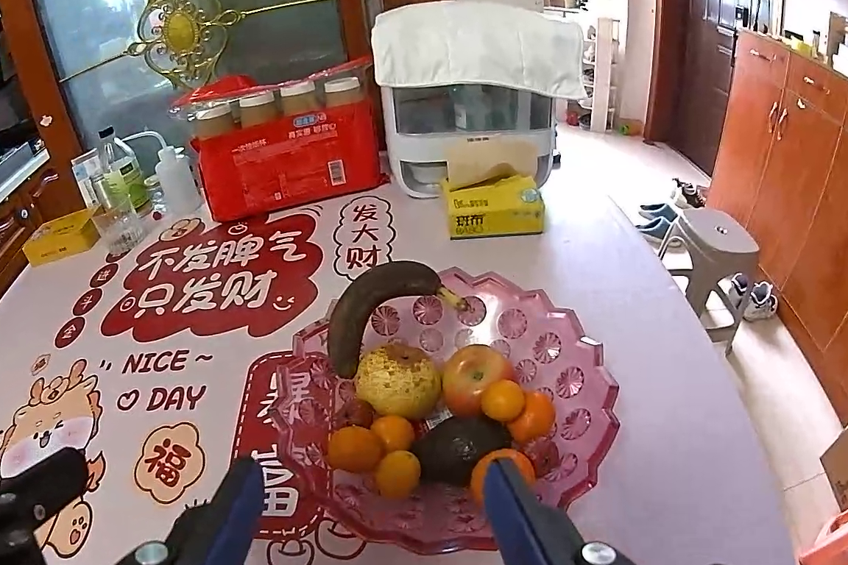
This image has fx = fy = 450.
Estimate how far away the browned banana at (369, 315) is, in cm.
41.9
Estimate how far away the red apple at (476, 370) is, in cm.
37.8
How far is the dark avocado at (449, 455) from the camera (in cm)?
34.7
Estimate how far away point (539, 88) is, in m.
0.509
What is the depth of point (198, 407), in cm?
44.5
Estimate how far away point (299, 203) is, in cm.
70.4
